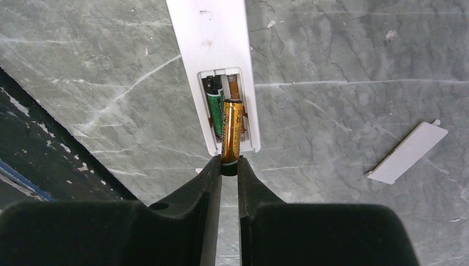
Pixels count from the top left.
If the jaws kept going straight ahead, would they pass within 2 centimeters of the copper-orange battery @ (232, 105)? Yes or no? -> no
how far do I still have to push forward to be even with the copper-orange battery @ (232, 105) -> 0.4 inches
